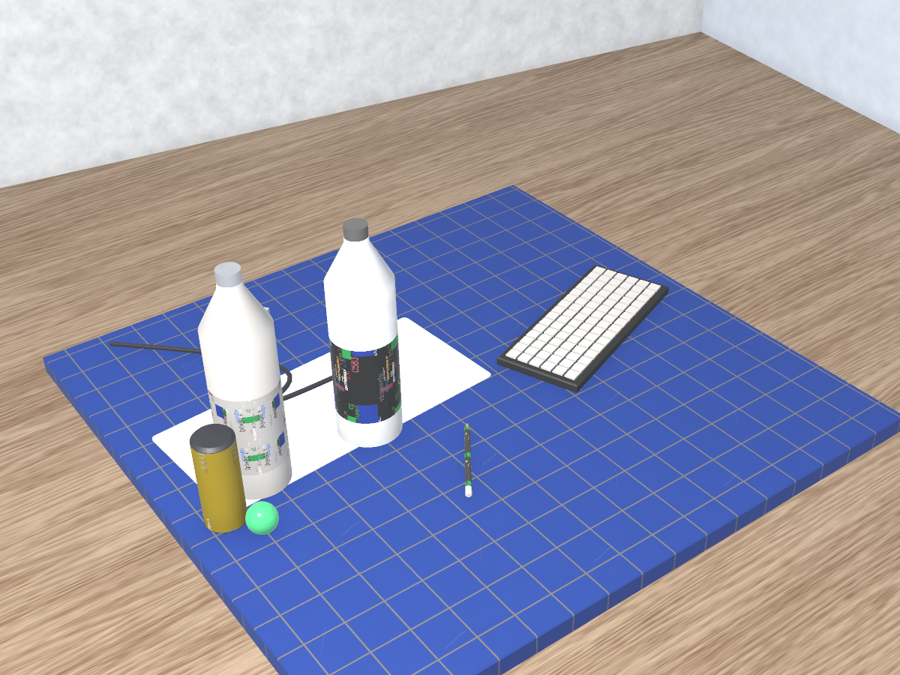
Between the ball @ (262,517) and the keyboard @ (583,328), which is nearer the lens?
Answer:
The ball
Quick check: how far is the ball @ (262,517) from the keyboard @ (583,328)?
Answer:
About 0.59 meters
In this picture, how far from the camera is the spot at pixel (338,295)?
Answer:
About 1.45 meters
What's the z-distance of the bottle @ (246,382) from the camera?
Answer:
About 1.40 meters
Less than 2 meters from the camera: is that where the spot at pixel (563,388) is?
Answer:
Yes
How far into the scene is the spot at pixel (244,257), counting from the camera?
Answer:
About 3.32 meters
